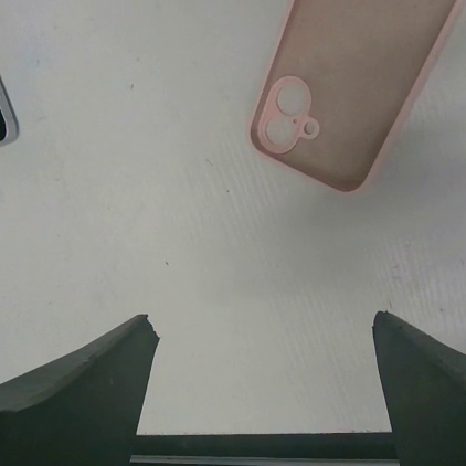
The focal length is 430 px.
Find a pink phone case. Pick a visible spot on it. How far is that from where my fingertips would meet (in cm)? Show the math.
Where the fingertips would meet: pixel (263, 321), depth ≈ 14.9 cm
Pink phone case: pixel (352, 61), depth ≈ 21.3 cm
Forward = object depth - fingertip depth = 21.3 - 14.9 = 6.4 cm
Right of the fingertips ≈ 4.4 cm
Down from the fingertips ≈ -12.2 cm
Distance = sqrt(forward^2 + right^2 + down^2) = sqrt(6.4^2 + 4.4^2 + (-12.2)^2) = 14.5 cm
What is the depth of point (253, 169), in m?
0.26
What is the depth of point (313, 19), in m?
0.21
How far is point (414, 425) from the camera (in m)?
0.11
